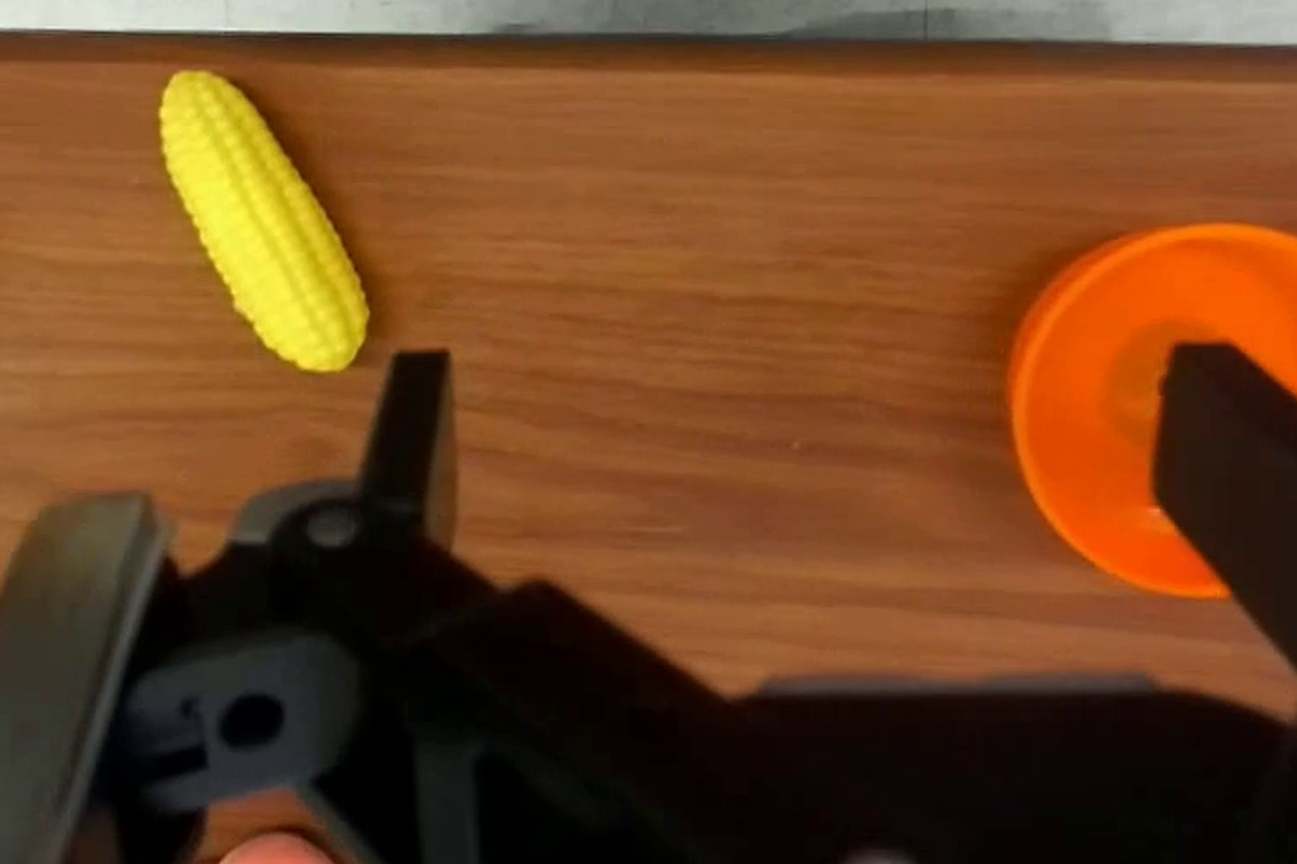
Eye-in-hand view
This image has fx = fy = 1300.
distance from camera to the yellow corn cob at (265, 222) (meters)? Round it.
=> 0.35 m.
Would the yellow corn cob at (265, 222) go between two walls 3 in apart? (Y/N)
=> Y.
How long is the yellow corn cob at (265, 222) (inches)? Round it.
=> 4 in.
